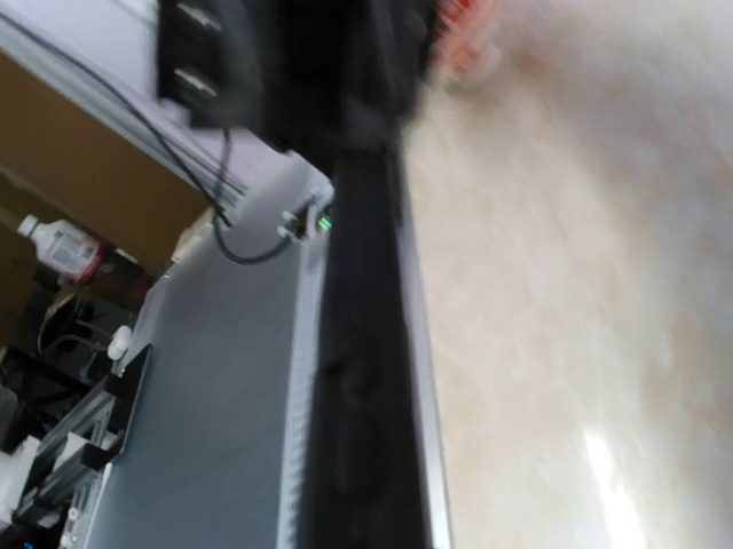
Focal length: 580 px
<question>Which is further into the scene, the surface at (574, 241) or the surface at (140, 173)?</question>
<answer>the surface at (140, 173)</answer>
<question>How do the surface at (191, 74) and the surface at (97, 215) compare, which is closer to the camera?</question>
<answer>the surface at (191, 74)</answer>
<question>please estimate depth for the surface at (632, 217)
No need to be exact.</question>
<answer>roughly 27 cm</answer>
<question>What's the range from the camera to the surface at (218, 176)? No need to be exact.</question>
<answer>roughly 79 cm</answer>
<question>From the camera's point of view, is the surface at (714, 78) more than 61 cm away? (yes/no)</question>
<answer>no</answer>
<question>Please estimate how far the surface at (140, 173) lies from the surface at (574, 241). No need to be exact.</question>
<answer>roughly 144 cm</answer>
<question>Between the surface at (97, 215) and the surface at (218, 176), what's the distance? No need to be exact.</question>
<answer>roughly 95 cm</answer>
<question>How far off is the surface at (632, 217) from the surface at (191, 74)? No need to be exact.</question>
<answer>roughly 21 cm</answer>
